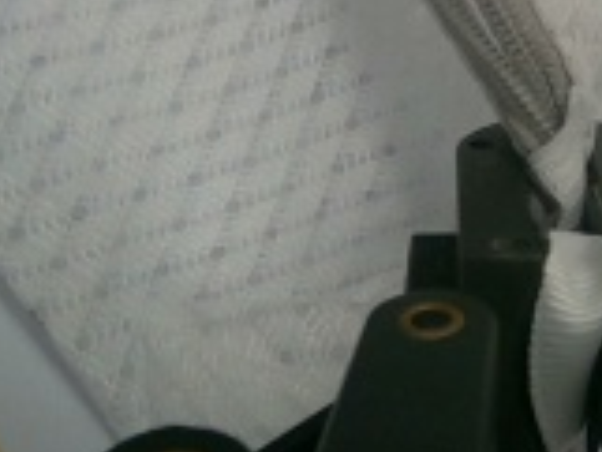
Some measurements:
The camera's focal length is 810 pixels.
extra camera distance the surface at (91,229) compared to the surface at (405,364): 83 mm
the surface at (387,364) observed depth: 68 mm
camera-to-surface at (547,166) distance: 90 mm
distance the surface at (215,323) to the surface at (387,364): 74 mm
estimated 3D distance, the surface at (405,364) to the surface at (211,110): 93 mm
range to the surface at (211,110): 151 mm
